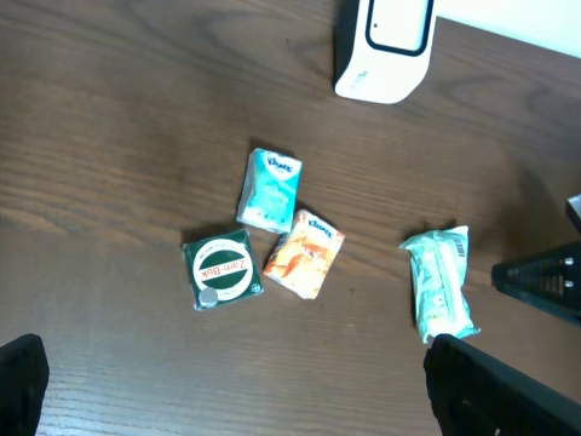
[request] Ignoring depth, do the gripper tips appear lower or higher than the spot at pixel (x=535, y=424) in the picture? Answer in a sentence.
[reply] In the picture, the gripper tips appear higher than the spot at pixel (x=535, y=424).
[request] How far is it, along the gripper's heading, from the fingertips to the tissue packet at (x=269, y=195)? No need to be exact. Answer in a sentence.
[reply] Only counting the approach direction, the tissue packet at (x=269, y=195) is forward of the fingertip plane by 11 in.
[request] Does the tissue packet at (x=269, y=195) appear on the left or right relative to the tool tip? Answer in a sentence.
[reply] Measured against the claw, the tissue packet at (x=269, y=195) lies right.
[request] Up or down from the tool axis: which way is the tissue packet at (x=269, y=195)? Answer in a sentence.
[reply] In the end effector's frame, pointing straight at the tissue packet at (x=269, y=195) requires the gripper to move down.
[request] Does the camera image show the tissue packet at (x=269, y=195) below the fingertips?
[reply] No.
